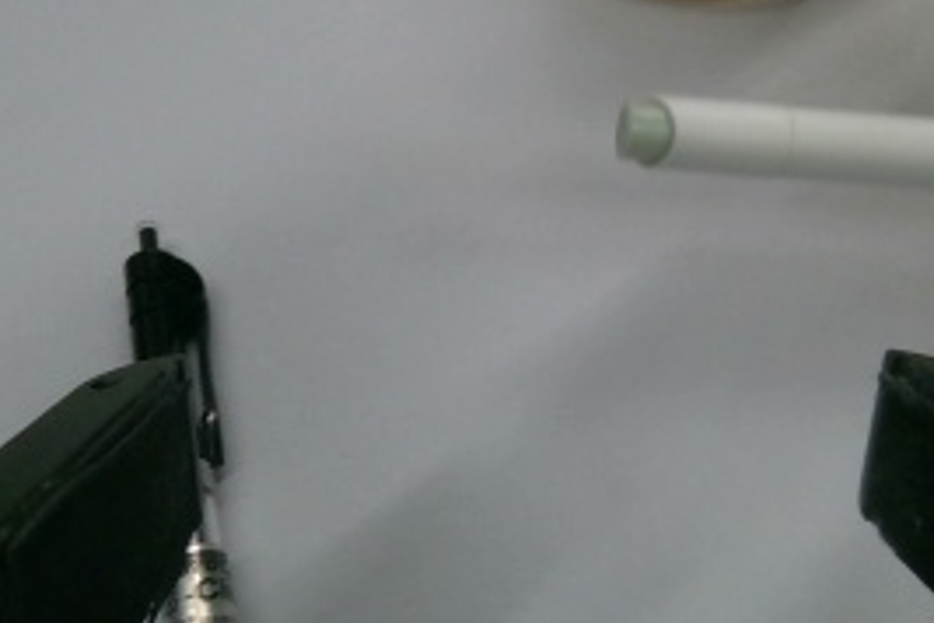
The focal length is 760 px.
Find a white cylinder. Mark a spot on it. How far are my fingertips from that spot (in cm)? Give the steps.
Where the fingertips would meet: pixel (516, 393), depth: about 11.4 cm
White cylinder: pixel (690, 134), depth: about 13.0 cm
Forward = object depth - fingertip depth = 13.0 - 11.4 = 1.6 cm
Right of the fingertips: about 3.1 cm
Down from the fingertips: about -4.3 cm
Total distance = sqrt(forward^2 + right^2 + down^2) = sqrt(1.6^2 + 3.1^2 + (-4.3)^2) = 5.5 cm
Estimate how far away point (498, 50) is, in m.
0.216
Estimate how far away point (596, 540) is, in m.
0.144
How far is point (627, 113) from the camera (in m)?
0.132
